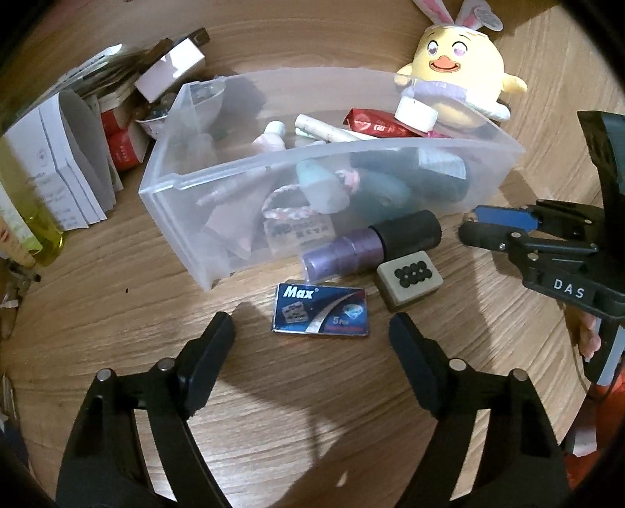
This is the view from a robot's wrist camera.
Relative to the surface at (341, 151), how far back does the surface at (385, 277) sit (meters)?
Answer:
0.036 m
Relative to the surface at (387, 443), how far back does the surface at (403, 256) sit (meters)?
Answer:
0.047 m
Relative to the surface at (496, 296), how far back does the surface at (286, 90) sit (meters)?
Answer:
0.056 m
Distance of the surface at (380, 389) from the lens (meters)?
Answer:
0.103 m
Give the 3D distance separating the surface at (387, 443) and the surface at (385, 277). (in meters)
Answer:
0.089 m
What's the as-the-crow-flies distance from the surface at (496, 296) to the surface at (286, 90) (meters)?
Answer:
0.249 m
